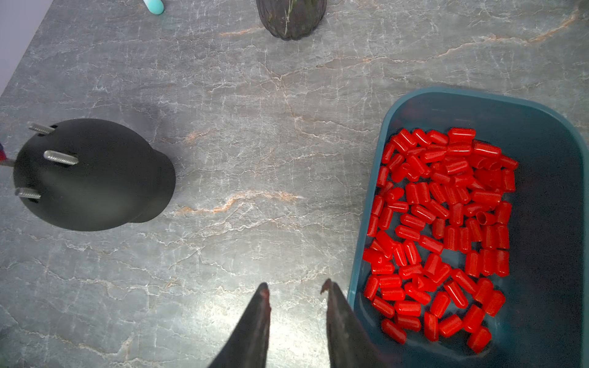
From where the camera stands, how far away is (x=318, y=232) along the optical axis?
0.248 metres

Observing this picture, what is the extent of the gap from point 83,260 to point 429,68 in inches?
20.82

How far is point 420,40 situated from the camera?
0.927ft

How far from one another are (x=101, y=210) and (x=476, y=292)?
1.221 ft

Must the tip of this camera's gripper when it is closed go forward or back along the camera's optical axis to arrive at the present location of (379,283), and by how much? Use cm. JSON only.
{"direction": "forward", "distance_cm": 12.0}

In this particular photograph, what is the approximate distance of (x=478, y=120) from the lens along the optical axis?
0.217 m

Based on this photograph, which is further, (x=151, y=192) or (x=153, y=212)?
(x=153, y=212)

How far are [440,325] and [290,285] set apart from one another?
0.154m

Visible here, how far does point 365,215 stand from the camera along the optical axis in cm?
18.2

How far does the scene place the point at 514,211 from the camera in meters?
0.216

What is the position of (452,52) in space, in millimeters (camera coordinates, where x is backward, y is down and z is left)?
(-272, -156, -206)

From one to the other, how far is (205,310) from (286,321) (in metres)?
0.100

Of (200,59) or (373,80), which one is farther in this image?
(200,59)

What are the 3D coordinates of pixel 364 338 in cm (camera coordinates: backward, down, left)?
(-6.5, 4.7, -2.1)

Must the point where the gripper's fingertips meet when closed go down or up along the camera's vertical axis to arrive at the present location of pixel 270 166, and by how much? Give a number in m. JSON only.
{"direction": "up", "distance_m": 0.066}

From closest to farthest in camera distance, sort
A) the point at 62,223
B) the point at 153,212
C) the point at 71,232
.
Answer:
the point at 62,223
the point at 153,212
the point at 71,232

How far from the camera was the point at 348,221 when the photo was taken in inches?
9.71

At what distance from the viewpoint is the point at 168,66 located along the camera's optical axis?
13.28 inches

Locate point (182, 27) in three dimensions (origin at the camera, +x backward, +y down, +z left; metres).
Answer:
(-0.351, -0.241, 0.192)

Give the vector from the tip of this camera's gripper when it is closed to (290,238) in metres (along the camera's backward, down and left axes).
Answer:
(-0.157, 0.016, 0.007)

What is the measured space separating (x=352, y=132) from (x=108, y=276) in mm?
370

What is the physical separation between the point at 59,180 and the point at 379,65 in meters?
0.363

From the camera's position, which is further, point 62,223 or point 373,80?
point 373,80

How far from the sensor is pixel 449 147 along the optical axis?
232 mm

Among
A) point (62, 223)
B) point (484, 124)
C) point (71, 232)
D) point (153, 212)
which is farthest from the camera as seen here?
point (71, 232)

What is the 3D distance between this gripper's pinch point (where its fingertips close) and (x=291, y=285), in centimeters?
15.9

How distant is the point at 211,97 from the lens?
1.023ft
